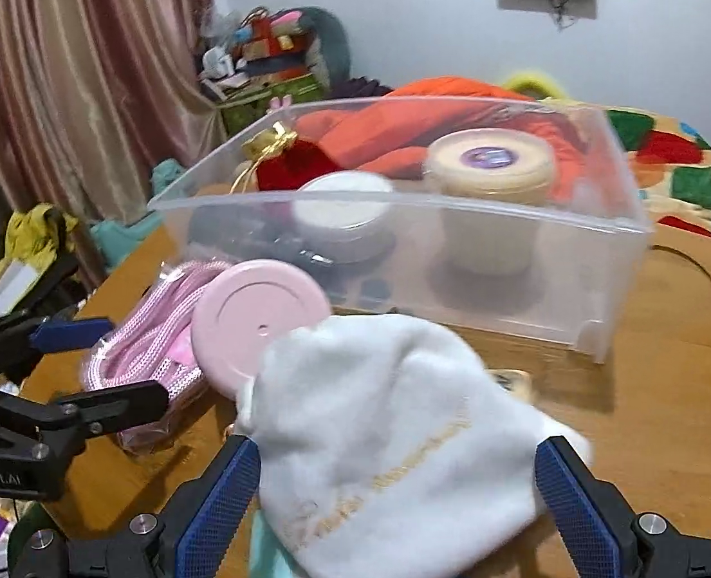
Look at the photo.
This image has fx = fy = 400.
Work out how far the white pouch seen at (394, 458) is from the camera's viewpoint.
10.8 cm.
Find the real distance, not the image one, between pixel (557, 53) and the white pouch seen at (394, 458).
178.7 cm.
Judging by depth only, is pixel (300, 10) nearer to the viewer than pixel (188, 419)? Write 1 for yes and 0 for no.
0
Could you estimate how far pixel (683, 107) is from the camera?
110.9 cm.
